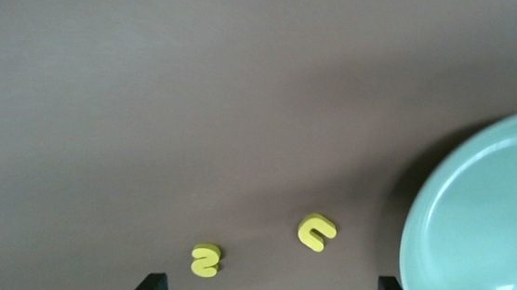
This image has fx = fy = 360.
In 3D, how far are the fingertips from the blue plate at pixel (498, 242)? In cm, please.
19.0
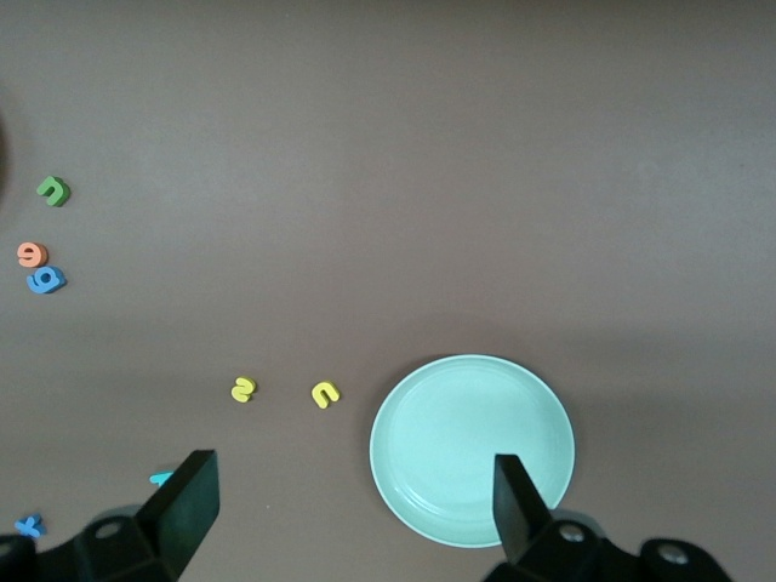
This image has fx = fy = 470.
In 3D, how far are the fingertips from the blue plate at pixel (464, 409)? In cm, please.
32.3
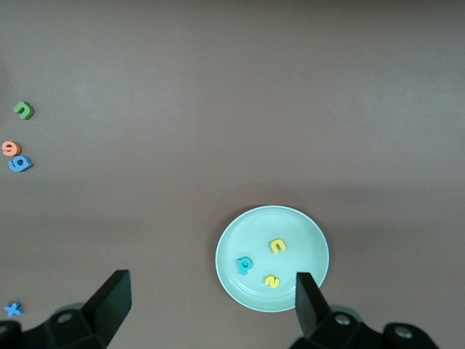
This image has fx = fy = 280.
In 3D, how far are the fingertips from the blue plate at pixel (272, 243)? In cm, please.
35.2
